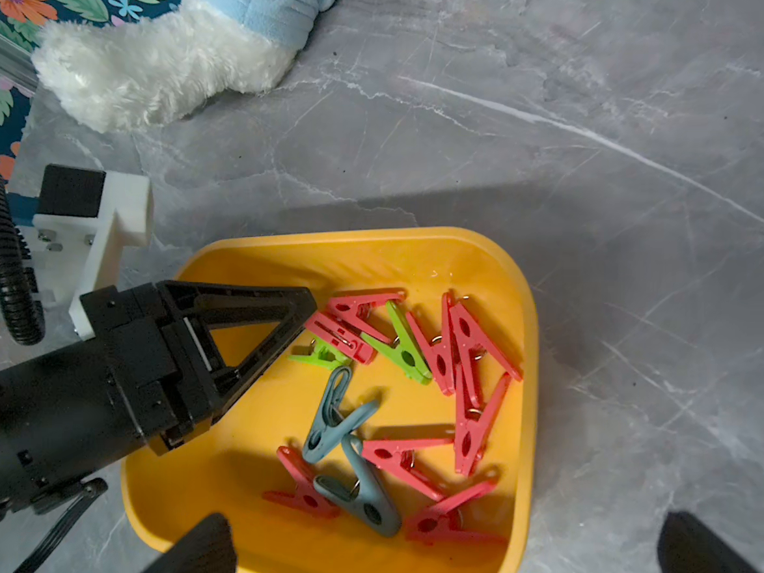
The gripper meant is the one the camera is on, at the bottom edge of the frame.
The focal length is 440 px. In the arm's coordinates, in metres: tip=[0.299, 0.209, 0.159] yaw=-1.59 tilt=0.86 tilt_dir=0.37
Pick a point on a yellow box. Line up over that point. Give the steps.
Yellow box: at (528, 381)
Spot straight below the gripper: (526, 496)
Offset right in the picture ≈ 0.003 m
Offset up in the picture ≈ 0.040 m
Picture right, in the arm's axes = (cos(yaw), sin(yaw)) = (cos(-1.59), sin(-1.59)) = (-0.019, -1.000)
Picture up, in the arm's axes = (-sin(yaw), cos(yaw)) = (1.000, -0.019)
Move = offset right × picture right + offset up × picture up = 0.003 × (-0.019, -1.000) + 0.040 × (1.000, -0.019) = (0.040, -0.004) m
New position = tip + move = (0.299, 0.209) + (0.040, -0.004) = (0.339, 0.205) m
Distance to move = √(0.040² + (-0.004)²) = 0.040 m
Already lined up (within 0.02 m)? 0.040 ≥ 0.02, so no
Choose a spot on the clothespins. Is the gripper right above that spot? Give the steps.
Clothespins: at (414, 364)
Spot straight below the gripper: (526, 496)
Offset right in the picture ≈ -0.076 m
Offset up in the picture ≈ 0.060 m
Picture right, in the arm's axes = (cos(yaw), sin(yaw)) = (cos(-1.59), sin(-1.59)) = (-0.019, -1.000)
Picture up, in the arm's axes = (-sin(yaw), cos(yaw)) = (1.000, -0.019)
Move = offset right × picture right + offset up × picture up = -0.076 × (-0.019, -1.000) + 0.060 × (1.000, -0.019) = (0.061, 0.075) m
New position = tip + move = (0.299, 0.209) + (0.061, 0.075) = (0.360, 0.284) m
Distance to move = √(0.061² + 0.075²) = 0.097 m
Lined up (within 0.02 m)? 0.097 ≥ 0.02, so no
